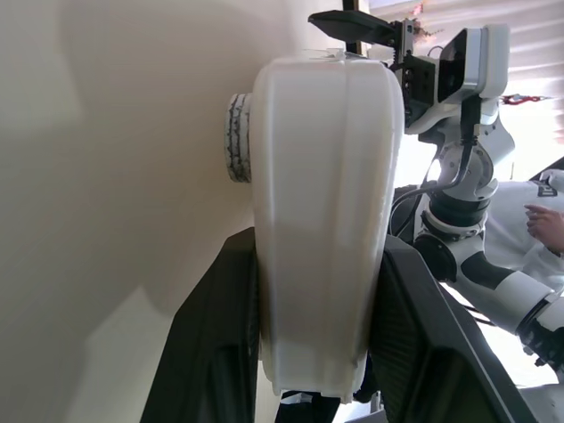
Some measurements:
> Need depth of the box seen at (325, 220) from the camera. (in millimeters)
64 mm
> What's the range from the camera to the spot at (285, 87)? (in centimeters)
6.0 cm
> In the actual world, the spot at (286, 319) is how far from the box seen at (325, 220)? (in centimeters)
2.3 cm
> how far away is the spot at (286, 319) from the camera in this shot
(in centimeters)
7.2 cm
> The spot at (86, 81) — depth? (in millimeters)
80 mm
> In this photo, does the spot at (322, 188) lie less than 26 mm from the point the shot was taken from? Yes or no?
no
